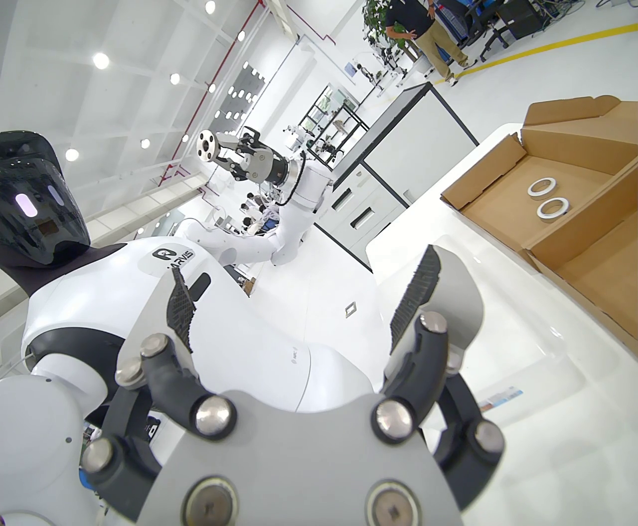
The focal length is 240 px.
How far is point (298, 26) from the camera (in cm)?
483.0
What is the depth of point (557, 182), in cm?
42.4
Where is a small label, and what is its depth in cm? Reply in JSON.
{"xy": [169, 256], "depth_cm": 39.0}
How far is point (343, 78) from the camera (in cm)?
509.9
